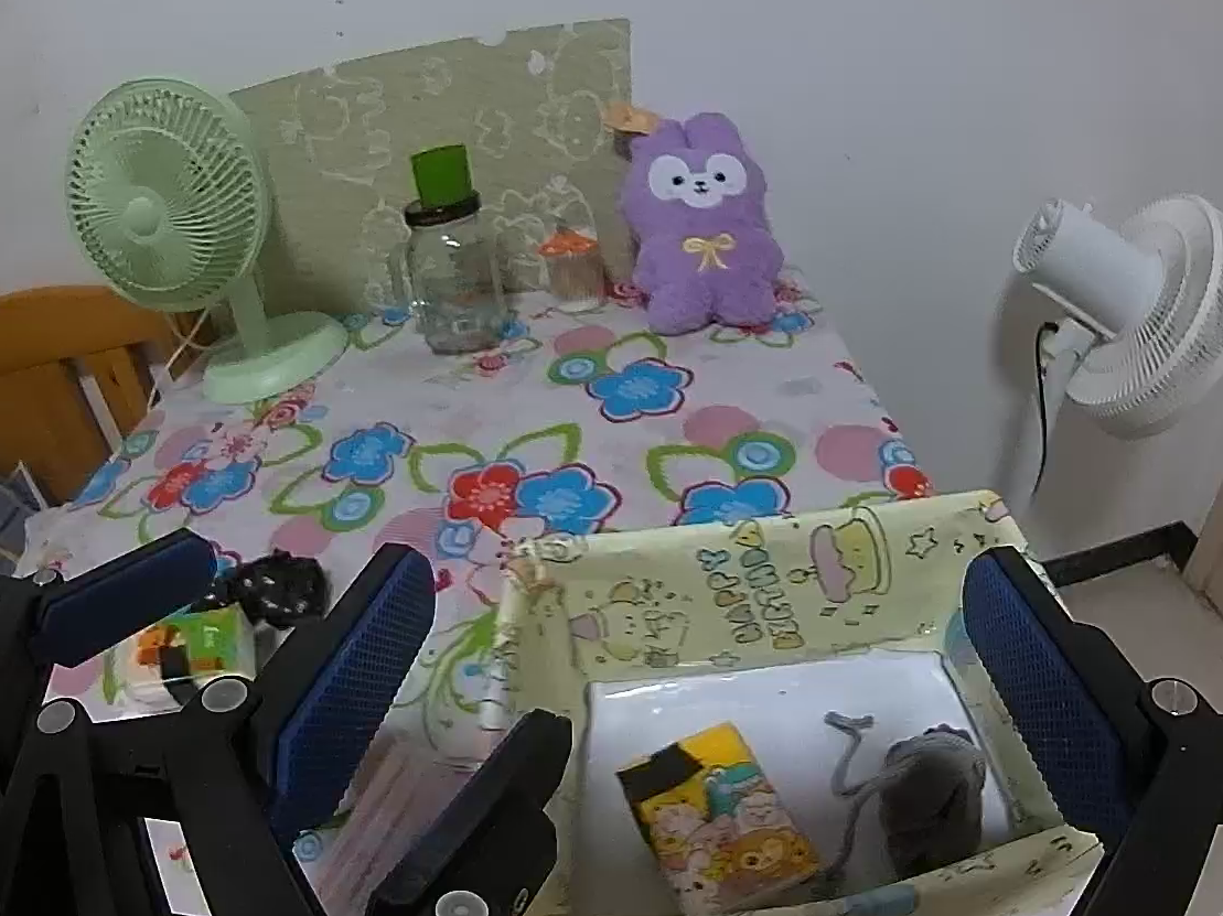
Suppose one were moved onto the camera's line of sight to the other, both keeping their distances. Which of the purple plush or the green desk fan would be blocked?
the purple plush
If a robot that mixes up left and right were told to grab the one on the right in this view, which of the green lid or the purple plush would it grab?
the green lid
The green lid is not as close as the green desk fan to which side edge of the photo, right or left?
left
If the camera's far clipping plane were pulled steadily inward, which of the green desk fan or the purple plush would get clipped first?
the purple plush
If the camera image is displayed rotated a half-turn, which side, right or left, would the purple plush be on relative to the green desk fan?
left
